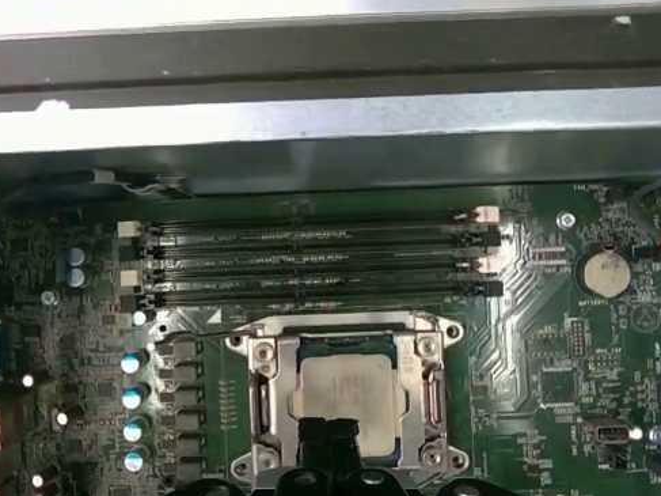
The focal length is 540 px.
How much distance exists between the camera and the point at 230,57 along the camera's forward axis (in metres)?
0.085

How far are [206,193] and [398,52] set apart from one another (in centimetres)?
16.1

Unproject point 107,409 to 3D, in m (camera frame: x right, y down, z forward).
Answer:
(-0.097, 0.071, 0.230)

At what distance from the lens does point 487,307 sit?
241 mm

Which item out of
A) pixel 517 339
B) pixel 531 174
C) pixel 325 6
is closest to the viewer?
pixel 531 174

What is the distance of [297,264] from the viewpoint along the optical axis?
23.5cm

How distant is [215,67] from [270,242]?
15.1cm

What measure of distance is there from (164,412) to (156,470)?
0.085ft

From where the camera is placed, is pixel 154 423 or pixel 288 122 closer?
pixel 288 122

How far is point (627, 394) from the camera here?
244 mm

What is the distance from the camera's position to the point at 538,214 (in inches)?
9.54

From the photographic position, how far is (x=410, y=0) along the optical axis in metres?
0.266

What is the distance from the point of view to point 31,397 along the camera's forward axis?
225 mm

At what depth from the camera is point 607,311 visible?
0.244 m

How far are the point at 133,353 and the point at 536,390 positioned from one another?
175mm

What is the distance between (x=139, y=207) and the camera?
23.1cm

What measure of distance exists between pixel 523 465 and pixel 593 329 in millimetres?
67

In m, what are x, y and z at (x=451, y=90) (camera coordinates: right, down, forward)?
(0.020, -0.026, 0.089)

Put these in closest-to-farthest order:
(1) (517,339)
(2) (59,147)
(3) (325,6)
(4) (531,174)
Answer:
(2) (59,147), (4) (531,174), (1) (517,339), (3) (325,6)

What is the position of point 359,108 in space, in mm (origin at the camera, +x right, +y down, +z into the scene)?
(5, -23, 88)

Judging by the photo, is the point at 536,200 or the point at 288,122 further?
the point at 536,200

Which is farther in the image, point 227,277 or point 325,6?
point 325,6

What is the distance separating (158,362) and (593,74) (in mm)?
200
